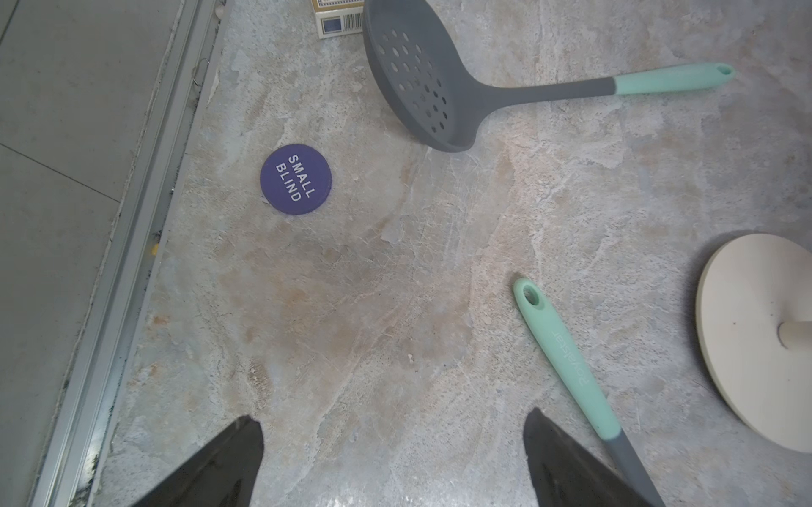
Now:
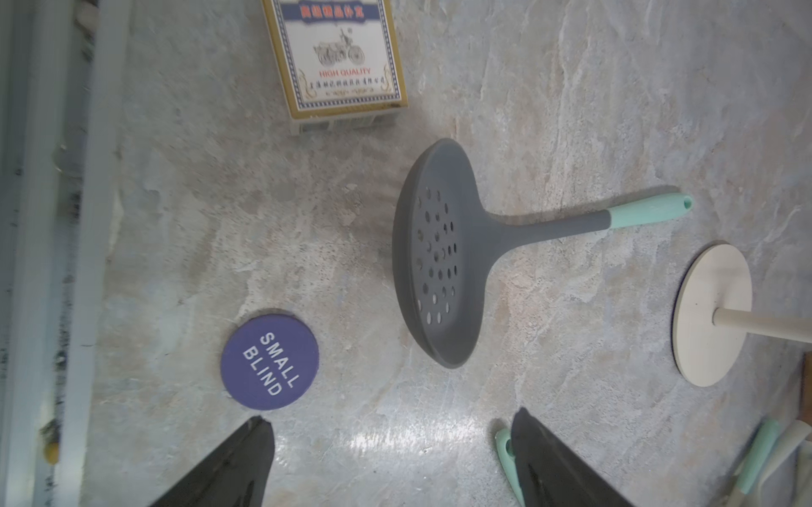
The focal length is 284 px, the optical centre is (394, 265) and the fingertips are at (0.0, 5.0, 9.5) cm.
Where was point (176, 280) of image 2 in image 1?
[241, 120]
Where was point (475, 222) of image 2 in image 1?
[462, 83]
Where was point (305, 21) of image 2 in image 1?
out of view
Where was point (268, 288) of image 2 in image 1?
[297, 130]
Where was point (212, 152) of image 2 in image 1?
[270, 50]
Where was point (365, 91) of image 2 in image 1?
out of view
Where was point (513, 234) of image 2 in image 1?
[504, 95]
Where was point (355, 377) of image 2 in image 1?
[361, 203]
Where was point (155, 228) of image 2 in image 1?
[233, 90]
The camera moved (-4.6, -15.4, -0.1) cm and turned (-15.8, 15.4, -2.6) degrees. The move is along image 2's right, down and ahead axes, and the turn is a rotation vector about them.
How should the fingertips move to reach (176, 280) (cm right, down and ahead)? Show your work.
Match in image 1: (241, 120)
Lens distortion: small
With the camera's turn undone = (241, 120) rotated by (15.8, -15.4, 2.6) degrees = (72, -72)
Shift in y = -72 - 280 = -352 px
Pixels from centre = -72 - 265 = -337 px
Depth = (focal length × move down - pixels from centre × move ahead) / shift = (284 × (-15.4) - (-337) × (-0.1)) / (-352) = (-4373.6 - 33.7) / (-352) = -4407.3 / (-352) = 12.5 cm
Right of the camera = (x - centre x) × depth / focal length = (176 - 394) × 12.5 / 284 = -9.6 cm
Down from the camera = (y - centre y) × depth / focal length = (280 - 265) × 12.5 / 284 = 0.7 cm
Offset = (right, down, depth) - fingertips = (-9.6, 0.7, 12.5) - (0.0, 5.0, 9.5) = (-9.6, -4.3, 3.0) cm
Is that point where the fingertips would close? no
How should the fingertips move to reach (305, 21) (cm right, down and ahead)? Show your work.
Match in image 1: out of view, so can't triangulate
Estimated depth ≈ 12.7 cm
Right of the camera ≈ -4.0 cm
Down from the camera ≈ -10.3 cm
Offset = (right, down, depth) - fingertips = (-4.0, -10.3, 12.7) - (0.0, 5.0, 9.5) = (-4.0, -15.3, 3.2) cm
Is that point where the fingertips would close? no
